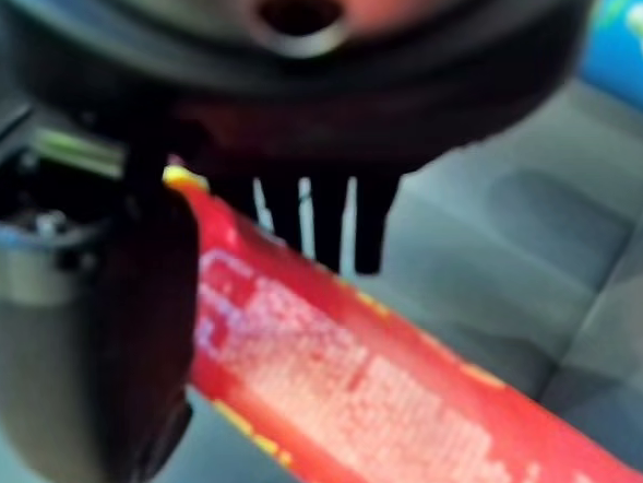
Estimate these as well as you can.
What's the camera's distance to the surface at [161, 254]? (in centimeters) 6.3cm
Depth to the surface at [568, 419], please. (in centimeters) 16.4cm
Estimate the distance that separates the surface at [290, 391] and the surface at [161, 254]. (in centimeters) 4.4cm
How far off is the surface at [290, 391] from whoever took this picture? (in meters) 0.079m
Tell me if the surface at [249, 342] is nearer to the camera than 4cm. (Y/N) N
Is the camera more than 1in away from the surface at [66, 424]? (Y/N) Y
